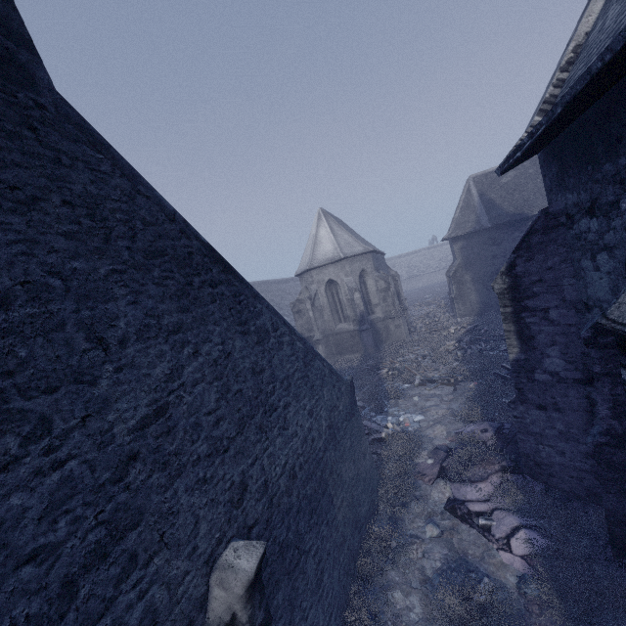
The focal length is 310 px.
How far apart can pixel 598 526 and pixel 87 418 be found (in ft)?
27.6

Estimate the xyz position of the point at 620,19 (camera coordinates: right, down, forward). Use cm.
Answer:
(359, -343, 365)

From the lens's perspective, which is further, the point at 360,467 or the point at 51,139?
the point at 360,467

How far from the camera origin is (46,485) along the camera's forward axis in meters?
2.24

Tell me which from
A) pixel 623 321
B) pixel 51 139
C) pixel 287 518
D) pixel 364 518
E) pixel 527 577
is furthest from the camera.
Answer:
pixel 364 518

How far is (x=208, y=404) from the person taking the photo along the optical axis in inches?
149

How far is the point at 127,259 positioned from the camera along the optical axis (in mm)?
3236

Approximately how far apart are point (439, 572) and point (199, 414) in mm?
5838

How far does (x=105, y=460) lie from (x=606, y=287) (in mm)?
6592

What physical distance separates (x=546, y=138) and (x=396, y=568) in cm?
806

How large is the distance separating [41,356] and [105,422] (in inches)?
29.0

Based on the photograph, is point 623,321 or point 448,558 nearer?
point 623,321

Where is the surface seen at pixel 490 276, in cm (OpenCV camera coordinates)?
(1419, -293, 2502)

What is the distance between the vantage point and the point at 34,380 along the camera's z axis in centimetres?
231

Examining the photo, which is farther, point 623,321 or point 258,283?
point 258,283

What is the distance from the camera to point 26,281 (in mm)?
2406

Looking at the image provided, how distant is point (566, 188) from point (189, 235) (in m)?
5.90

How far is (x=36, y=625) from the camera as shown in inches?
79.6

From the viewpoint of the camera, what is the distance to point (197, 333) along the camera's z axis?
152 inches

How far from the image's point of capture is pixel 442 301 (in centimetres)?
3675

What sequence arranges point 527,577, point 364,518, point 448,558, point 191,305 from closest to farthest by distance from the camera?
point 191,305 < point 527,577 < point 448,558 < point 364,518

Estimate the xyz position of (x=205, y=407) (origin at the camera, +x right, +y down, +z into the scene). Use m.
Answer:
(-1.28, 1.13, 3.73)

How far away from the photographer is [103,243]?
9.97ft
